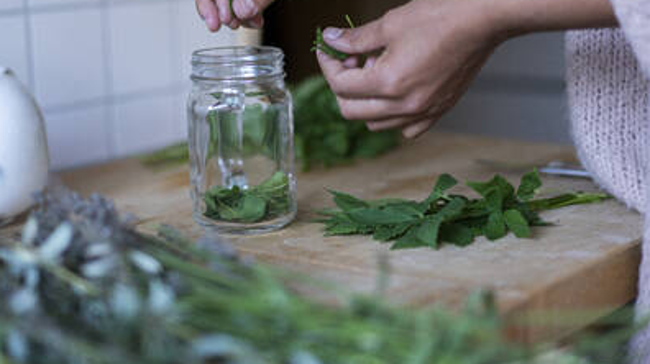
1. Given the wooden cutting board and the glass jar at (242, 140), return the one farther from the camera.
the glass jar
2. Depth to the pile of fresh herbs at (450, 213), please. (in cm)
103.7 cm
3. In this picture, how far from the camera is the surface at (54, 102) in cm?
137.3 cm
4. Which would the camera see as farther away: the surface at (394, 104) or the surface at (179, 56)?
the surface at (179, 56)
